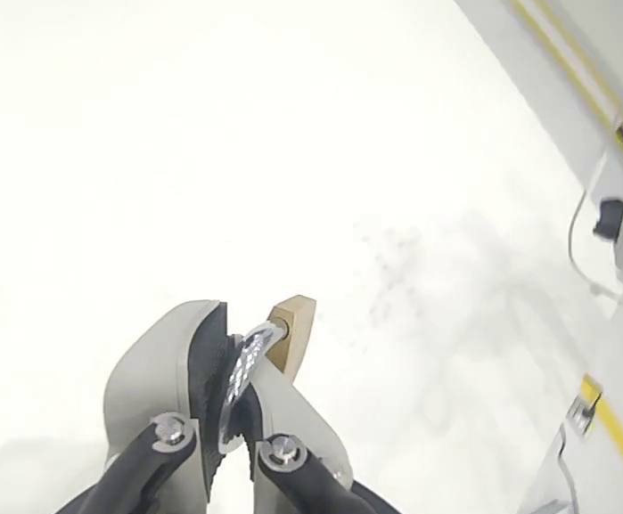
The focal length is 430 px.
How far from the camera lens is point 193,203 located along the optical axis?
0.949ft

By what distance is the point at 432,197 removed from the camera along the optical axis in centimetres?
42.8

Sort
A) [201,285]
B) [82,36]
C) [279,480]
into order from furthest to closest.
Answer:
[82,36] > [201,285] > [279,480]

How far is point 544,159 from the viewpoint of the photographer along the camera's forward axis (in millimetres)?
585

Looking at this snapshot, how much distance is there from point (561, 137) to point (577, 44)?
0.684m

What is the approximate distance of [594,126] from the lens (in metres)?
2.638

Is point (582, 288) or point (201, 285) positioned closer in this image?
point (201, 285)

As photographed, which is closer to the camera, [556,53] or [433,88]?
[433,88]

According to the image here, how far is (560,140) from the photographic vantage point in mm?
2342

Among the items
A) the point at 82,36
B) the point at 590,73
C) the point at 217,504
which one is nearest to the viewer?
the point at 217,504

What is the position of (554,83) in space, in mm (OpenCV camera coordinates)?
(1247, -884, 2565)

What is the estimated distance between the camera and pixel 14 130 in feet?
0.796

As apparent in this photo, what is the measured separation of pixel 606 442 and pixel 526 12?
7.533 ft

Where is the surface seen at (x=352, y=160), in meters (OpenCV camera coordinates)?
(0.033, -0.079, 0.389)

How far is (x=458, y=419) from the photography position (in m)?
0.342

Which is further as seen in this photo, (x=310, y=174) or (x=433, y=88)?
(x=433, y=88)

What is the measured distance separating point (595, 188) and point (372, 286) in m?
2.448

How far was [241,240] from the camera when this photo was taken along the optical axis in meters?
0.296

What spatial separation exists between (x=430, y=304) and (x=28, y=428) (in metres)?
0.307

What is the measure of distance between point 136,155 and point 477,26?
2457 mm

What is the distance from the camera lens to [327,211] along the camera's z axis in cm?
35.0

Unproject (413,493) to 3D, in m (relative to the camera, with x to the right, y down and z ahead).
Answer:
(0.075, 0.167, 0.293)

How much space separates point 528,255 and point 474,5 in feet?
7.694
